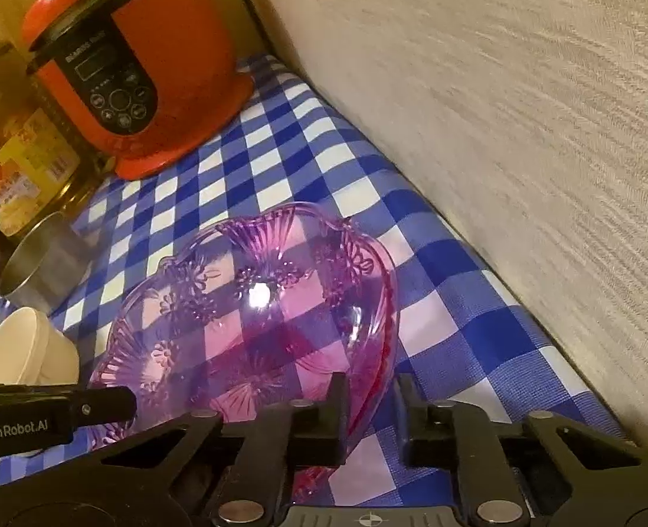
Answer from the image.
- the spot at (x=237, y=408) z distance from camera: 22 centimeters
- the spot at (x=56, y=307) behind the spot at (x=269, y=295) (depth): 12 centimeters
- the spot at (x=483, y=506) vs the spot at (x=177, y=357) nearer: The spot at (x=483, y=506)
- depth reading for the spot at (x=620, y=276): 11 centimeters
